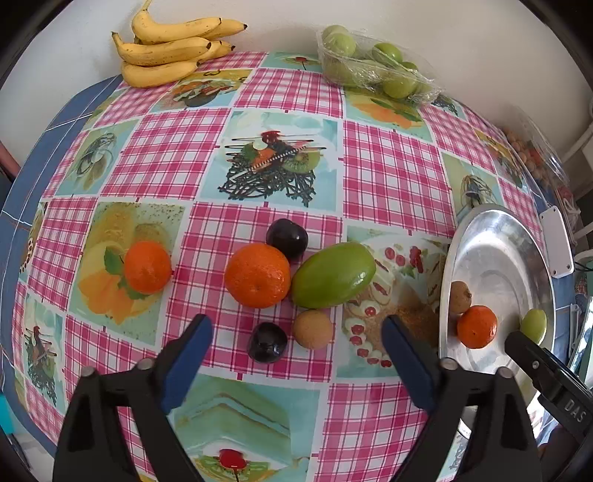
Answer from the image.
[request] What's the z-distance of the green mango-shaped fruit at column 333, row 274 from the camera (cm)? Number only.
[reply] 13
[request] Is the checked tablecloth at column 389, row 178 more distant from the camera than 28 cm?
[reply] No.
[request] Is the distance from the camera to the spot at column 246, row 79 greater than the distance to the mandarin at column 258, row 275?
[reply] Yes.
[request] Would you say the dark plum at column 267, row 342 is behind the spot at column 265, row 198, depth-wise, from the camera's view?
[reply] No.
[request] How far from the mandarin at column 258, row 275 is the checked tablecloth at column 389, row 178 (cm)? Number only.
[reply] 15
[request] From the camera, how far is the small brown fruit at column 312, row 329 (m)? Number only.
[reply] 0.13
